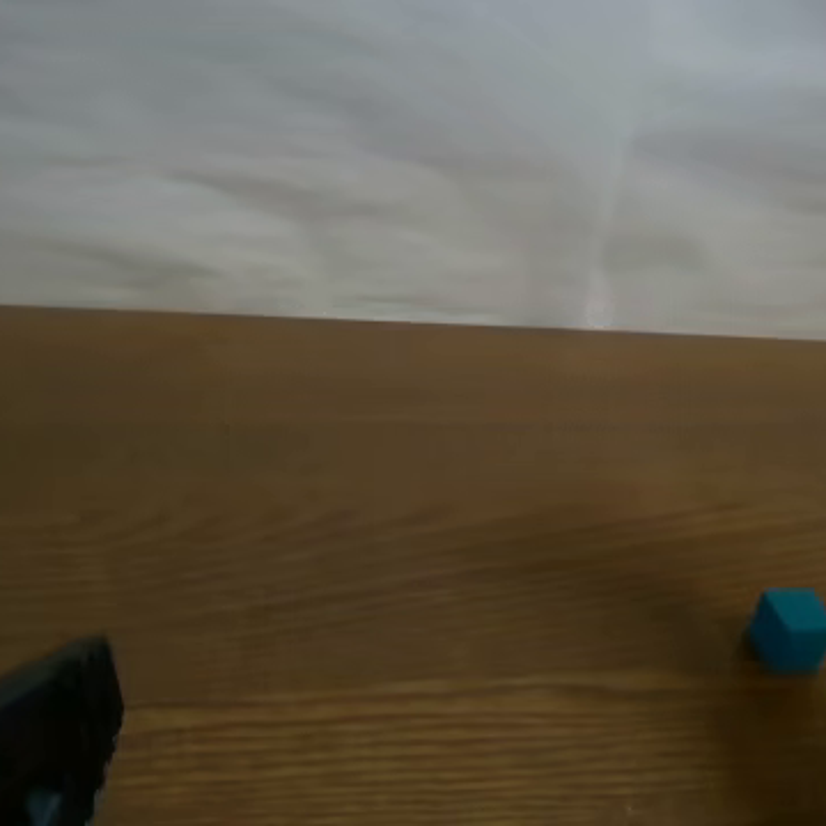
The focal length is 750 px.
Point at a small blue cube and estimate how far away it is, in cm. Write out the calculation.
Location: (790, 627)
Opposite edges: (791, 588), (791, 673)
Size in the image = 673 - 588 = 85 px
True size ≈ 3.9 cm
Depth = focal length × true size / size in the image = 750 × 3.9 / 85 = 34.4 cm
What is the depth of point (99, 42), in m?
0.51
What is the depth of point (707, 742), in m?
0.31
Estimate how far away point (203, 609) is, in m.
0.34
